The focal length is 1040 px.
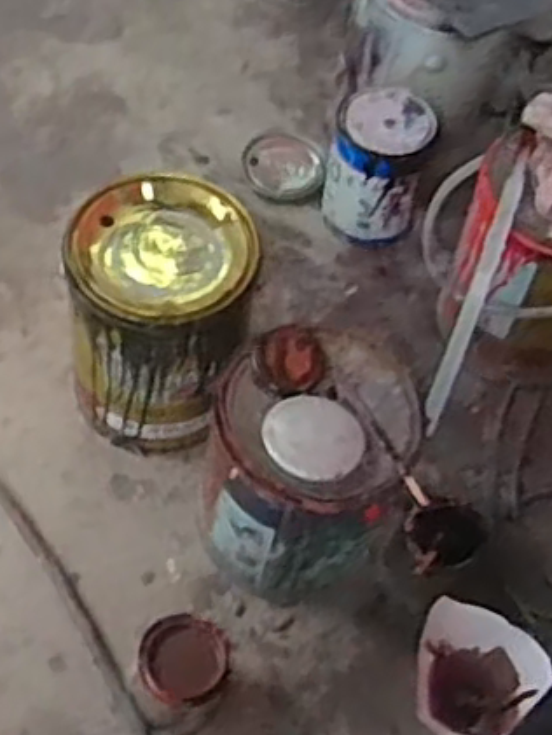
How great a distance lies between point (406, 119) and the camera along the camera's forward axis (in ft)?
3.60

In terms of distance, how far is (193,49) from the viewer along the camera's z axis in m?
1.33

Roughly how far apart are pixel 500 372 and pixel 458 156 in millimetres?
294

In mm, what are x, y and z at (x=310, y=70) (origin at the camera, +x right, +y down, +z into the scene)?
(39, -352, 1285)

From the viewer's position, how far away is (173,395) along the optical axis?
905mm

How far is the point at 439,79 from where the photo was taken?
1099 millimetres

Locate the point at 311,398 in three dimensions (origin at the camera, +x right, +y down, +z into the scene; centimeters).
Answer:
(2.7, 2.5, 79.5)

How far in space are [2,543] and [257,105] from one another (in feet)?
2.04

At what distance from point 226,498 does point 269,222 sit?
1.461 ft

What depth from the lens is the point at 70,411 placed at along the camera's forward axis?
3.263 ft

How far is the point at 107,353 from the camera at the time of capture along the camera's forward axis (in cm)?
87.3

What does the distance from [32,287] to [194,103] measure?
0.35 m

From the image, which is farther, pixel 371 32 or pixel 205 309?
pixel 371 32

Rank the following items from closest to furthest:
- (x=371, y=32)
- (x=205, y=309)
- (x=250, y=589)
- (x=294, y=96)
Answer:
(x=205, y=309)
(x=250, y=589)
(x=371, y=32)
(x=294, y=96)

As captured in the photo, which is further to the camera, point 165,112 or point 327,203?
point 165,112

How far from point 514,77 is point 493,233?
36.4 cm

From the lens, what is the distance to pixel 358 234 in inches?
44.74

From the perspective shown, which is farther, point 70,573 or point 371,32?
point 371,32

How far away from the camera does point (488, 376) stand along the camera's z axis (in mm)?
1071

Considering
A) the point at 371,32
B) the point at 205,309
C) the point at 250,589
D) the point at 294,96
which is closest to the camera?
the point at 205,309

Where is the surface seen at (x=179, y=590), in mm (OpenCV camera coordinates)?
(-87, 202, 921)

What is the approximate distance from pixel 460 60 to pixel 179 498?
52.0 cm

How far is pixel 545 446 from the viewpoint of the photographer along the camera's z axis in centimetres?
107.0
